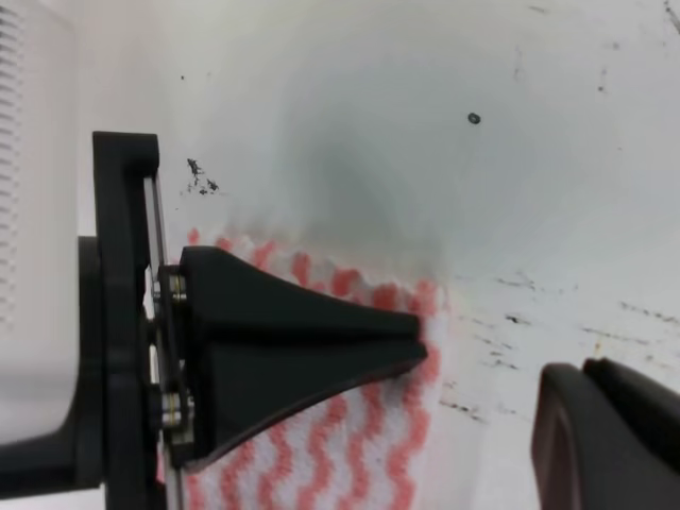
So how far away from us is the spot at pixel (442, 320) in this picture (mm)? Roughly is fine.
201 millimetres
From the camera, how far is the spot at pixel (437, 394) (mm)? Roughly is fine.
205 millimetres
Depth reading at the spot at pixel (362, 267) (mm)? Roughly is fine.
215 millimetres
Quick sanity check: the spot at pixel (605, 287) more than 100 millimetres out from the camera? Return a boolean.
true
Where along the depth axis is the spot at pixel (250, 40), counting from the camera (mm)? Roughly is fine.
225 millimetres
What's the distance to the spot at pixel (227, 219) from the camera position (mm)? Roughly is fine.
233 millimetres
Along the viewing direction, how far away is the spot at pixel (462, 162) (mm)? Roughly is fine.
204 millimetres
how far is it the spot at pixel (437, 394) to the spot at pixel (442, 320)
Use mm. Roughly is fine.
24 millimetres
